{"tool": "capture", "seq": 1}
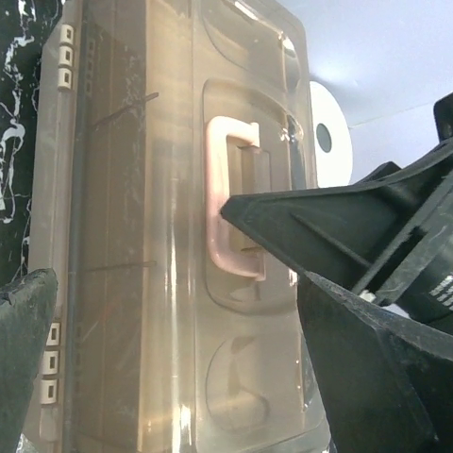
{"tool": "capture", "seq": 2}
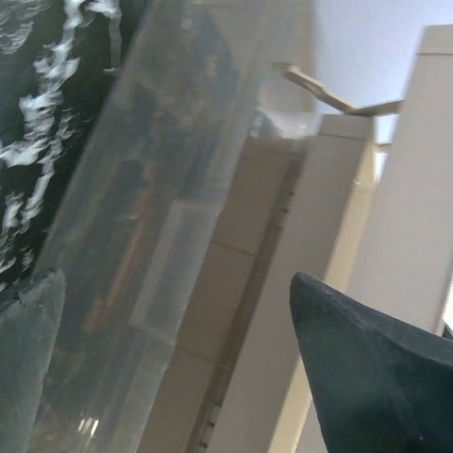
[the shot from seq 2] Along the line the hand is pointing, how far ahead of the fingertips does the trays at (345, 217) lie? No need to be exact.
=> Estimated 0.14 metres.
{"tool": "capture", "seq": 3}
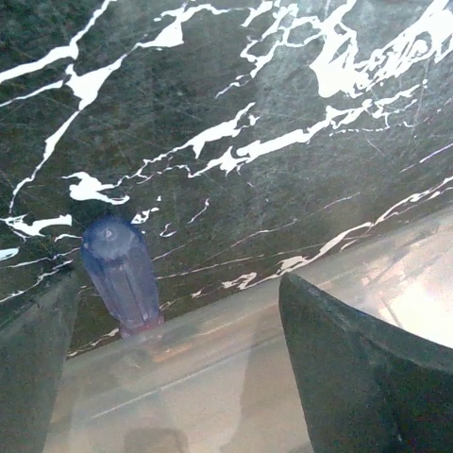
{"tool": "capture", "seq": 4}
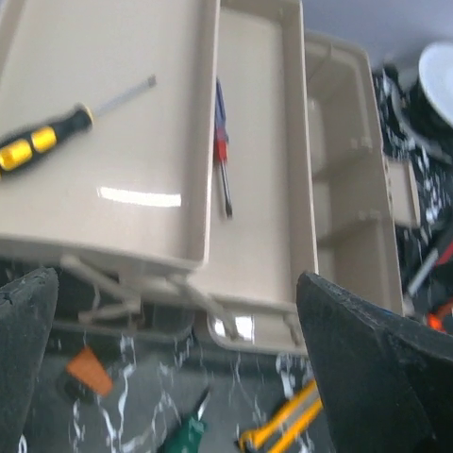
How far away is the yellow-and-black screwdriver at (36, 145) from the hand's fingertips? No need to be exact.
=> About 0.18 metres.
